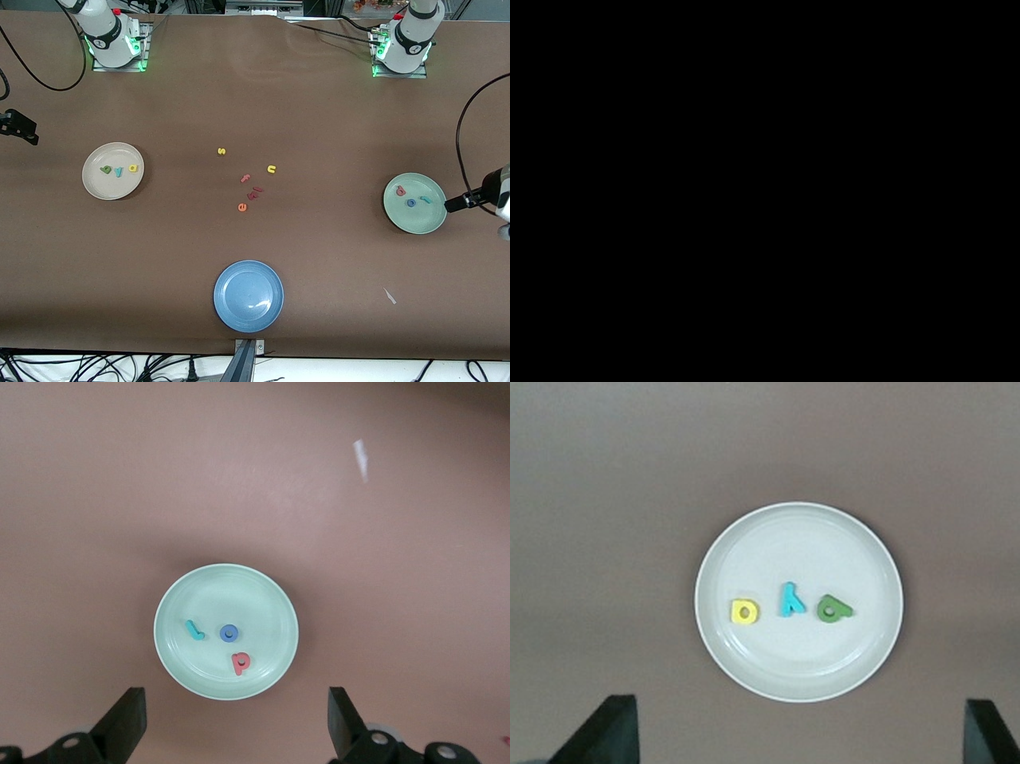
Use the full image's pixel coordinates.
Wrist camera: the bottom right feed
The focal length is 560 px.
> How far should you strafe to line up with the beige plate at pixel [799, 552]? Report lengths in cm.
2.8 centimetres to the left
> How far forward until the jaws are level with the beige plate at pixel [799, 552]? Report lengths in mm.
379 millimetres
